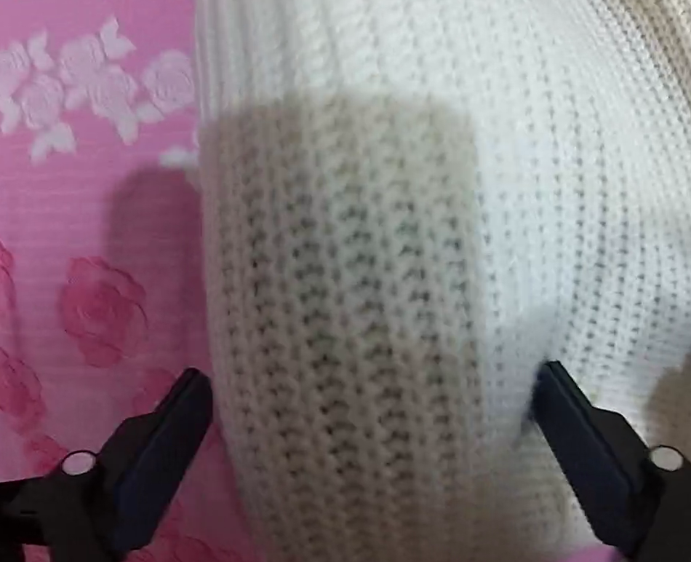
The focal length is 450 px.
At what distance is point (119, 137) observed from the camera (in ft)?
0.48

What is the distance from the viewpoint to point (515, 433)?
103mm

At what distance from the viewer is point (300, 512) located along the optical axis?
94mm

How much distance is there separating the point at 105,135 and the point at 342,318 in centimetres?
12.2

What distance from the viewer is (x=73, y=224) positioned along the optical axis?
0.461 ft

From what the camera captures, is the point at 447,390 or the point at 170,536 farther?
the point at 170,536

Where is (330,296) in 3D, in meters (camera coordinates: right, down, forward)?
(-0.003, 0.003, 0.088)

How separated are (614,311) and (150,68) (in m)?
0.18

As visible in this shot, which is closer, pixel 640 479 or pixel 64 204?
pixel 640 479

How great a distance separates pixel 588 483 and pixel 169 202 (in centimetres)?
15.0

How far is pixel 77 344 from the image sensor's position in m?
0.14

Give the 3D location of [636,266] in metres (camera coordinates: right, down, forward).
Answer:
(0.086, -0.003, 0.113)

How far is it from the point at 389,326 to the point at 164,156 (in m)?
0.11

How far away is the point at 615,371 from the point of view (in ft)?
0.40

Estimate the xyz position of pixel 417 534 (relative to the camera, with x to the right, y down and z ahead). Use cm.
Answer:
(1.6, 6.2, 9.6)

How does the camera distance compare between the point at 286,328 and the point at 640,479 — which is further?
the point at 286,328

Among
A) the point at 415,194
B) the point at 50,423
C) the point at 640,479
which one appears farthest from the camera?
the point at 50,423

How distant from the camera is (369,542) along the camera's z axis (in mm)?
94

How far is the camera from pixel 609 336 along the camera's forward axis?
0.12 metres

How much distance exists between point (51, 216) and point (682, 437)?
0.845ft

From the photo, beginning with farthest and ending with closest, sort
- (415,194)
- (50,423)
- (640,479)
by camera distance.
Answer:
(50,423)
(415,194)
(640,479)

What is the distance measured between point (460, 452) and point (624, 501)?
0.131 feet

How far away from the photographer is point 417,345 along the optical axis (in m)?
0.09
